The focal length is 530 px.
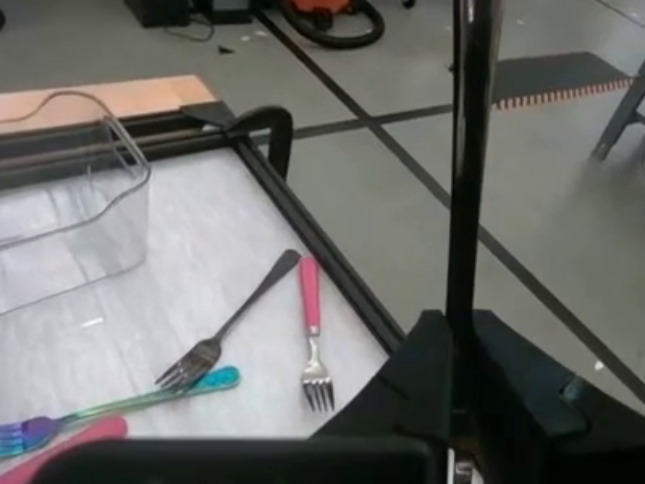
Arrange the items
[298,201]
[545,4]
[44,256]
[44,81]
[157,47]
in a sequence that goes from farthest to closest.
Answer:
[545,4], [157,47], [44,81], [298,201], [44,256]

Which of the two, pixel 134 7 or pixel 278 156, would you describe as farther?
pixel 134 7

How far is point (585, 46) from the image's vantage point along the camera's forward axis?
3.620 metres

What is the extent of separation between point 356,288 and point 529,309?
4.515 feet

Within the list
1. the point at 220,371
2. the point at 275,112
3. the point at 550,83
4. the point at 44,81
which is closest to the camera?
the point at 220,371

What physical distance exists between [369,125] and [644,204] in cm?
137.4

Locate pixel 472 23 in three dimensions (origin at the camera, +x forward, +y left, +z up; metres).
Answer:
(0.082, -0.024, 0.036)

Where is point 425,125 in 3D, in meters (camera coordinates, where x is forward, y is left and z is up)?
(2.510, -0.509, 0.570)

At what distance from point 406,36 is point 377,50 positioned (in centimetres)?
35.6

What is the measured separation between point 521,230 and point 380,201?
23.14 inches

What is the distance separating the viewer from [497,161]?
238.4 centimetres

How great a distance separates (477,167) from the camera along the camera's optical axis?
89 millimetres

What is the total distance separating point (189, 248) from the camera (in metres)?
0.579

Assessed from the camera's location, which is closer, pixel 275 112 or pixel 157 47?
pixel 275 112

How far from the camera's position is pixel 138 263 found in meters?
0.553

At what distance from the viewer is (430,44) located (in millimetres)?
3197

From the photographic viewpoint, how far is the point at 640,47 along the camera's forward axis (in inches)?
149.76

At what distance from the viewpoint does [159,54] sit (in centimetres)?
257.5

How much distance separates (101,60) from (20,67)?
0.300 meters

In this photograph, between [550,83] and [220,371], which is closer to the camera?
[220,371]

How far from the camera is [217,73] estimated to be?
253.2 cm

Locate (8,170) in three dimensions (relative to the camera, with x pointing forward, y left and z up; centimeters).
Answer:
(60.6, 32.7, 7.5)

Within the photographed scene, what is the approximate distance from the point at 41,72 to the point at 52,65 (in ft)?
0.230
